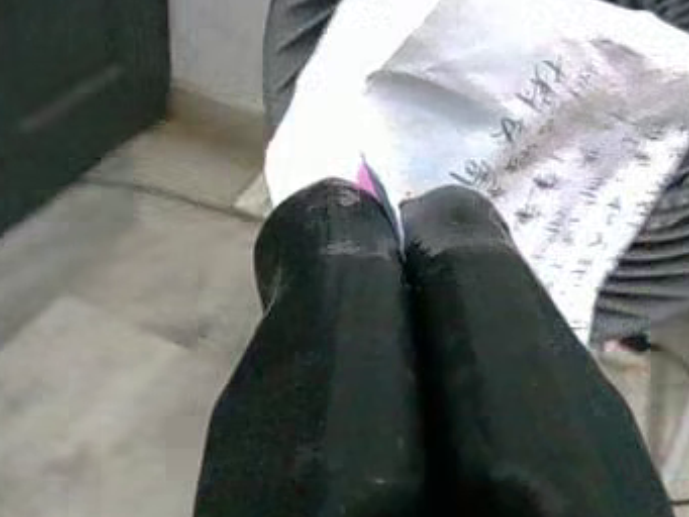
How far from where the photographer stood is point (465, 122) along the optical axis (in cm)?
11.6

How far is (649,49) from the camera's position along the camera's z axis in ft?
0.385

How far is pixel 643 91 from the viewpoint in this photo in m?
0.122

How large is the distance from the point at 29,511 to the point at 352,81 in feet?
3.060

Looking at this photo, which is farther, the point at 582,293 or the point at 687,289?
the point at 687,289

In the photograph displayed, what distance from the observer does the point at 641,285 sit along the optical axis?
1.259 ft

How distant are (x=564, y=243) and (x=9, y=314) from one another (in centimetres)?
110.4

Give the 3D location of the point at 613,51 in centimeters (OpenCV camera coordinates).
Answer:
(3.8, -3.0, 11.7)

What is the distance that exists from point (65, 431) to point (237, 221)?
42.6 cm

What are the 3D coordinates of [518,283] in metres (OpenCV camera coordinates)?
(0.015, 0.002, 0.073)

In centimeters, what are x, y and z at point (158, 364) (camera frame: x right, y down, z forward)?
(-24.0, 13.6, 107.3)

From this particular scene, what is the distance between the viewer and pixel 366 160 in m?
0.106

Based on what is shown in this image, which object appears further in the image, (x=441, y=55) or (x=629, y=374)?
(x=629, y=374)

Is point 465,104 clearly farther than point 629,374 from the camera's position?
No

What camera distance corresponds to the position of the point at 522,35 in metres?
0.114

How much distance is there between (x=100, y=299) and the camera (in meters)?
1.149

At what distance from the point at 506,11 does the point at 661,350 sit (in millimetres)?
1104

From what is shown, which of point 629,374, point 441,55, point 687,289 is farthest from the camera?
point 629,374

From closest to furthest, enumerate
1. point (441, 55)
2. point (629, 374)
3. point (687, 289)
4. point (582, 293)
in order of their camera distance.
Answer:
point (441, 55), point (582, 293), point (687, 289), point (629, 374)

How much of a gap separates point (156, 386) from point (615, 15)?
0.990 metres

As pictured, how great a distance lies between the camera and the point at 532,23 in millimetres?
114

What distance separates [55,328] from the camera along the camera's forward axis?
110.7 cm

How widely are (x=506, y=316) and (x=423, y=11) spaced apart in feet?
0.185
